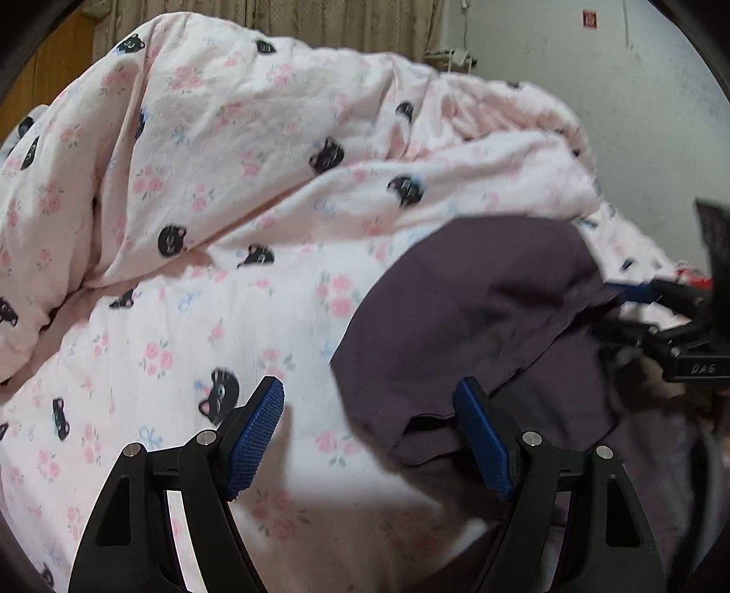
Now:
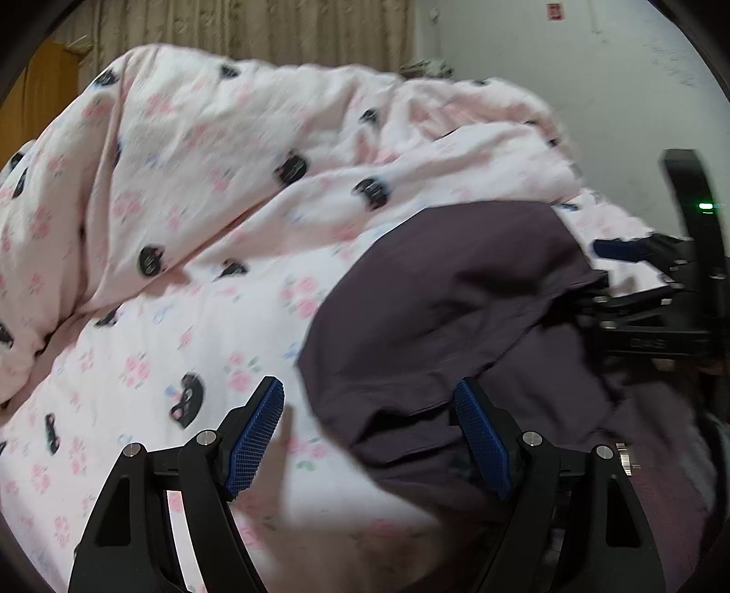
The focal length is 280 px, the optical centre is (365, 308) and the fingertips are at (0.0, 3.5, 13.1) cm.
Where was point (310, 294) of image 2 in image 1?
[345, 293]
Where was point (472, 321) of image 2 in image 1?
[503, 330]
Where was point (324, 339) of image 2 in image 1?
[361, 341]
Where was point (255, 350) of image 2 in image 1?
[289, 347]
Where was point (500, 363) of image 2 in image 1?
[528, 372]
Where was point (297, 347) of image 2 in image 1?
[332, 346]
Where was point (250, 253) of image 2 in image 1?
[276, 240]
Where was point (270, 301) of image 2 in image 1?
[305, 297]
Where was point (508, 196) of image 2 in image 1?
[534, 209]
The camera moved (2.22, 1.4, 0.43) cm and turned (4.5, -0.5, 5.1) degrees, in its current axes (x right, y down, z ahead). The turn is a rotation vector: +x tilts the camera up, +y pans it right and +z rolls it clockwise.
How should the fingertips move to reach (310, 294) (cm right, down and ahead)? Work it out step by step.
Match in image 1: (345, 293)
Lens distortion: small
Corrected for the turn = (345, 293) rotated by (-4.5, 0.5, -5.1) degrees = (347, 317)
Parallax in x = 347 − 310 = 37 px
Pixels from centre = 347 − 365 = -18 px
Depth = (focal length × move right − pixels from centre × move ahead) / parallax = (280 × 2.22 − (-18) × 0.43) / 37 = (621.6 − (-7.74)) / 37 = 629.34 / 37 = 17.0 cm
Right of the camera = (x − centre x) × depth / focal length = (310 − 365) × 17.0 / 280 = -3.3 cm
Down from the camera = (y − centre y) × depth / focal length = (294 − 308) × 17.0 / 280 = -0.8 cm
Offset = (right, down, depth) − fingertips = (-3.3, -0.8, 17.0) − (0.0, 3.5, 13.1) = (-3.3, -4.3, 3.9) cm
Would closing now pinch that exact spot? no
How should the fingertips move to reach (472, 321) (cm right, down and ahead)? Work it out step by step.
Match in image 1: (503, 330)
Lens distortion: too large to triangulate
Estimated depth ≈ 13.2 cm
Right of the camera ≈ 5.3 cm
Down from the camera ≈ 0.6 cm
Offset = (right, down, depth) − fingertips = (5.3, 0.6, 13.2) − (0.0, 3.5, 13.1) = (5.3, -2.9, 0.1) cm
Would closing now pinch that exact spot? no
